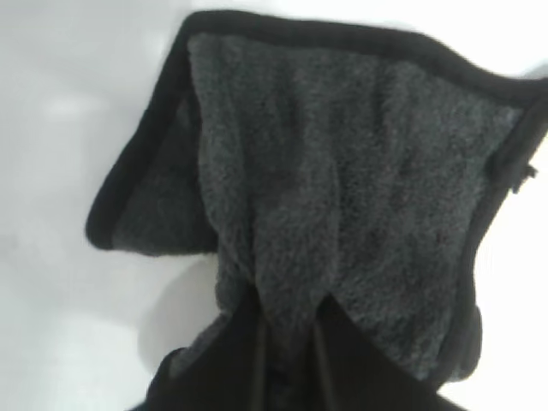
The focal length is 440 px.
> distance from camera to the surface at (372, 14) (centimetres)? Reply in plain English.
From the viewpoint of this photo, the surface at (372, 14) is 13.0 centimetres away.
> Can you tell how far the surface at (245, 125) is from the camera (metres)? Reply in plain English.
Seen from the camera, the surface at (245, 125) lies at a depth of 0.129 metres.
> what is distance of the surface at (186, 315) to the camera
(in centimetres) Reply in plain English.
In camera coordinates, the surface at (186, 315) has a depth of 13.9 centimetres.
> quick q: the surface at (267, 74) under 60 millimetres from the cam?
no
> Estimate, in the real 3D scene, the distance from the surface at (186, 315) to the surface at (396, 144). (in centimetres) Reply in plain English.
The estimated distance from the surface at (396, 144) to the surface at (186, 315) is 8.4 centimetres.
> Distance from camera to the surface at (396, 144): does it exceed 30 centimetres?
no
